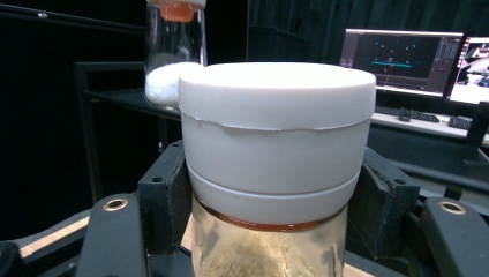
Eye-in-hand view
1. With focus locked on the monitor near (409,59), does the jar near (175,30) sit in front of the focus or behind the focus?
in front of the focus
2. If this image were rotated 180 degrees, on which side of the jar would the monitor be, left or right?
left
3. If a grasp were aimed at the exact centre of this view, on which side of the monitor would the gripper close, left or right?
left
